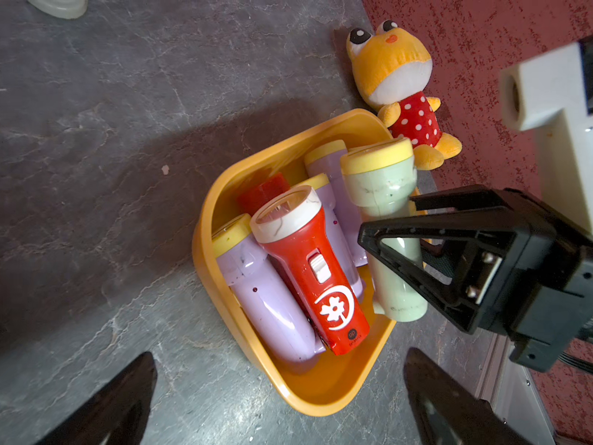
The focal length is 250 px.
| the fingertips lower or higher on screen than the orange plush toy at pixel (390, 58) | lower |
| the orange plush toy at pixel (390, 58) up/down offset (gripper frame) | up 11.8 centimeters |
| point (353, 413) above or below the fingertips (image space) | below |
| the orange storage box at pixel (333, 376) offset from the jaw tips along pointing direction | 5.3 centimeters |
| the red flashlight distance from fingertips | 7.2 centimeters |
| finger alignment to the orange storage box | right 3.9 centimeters and down 9.0 centimeters |
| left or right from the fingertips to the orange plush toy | right |
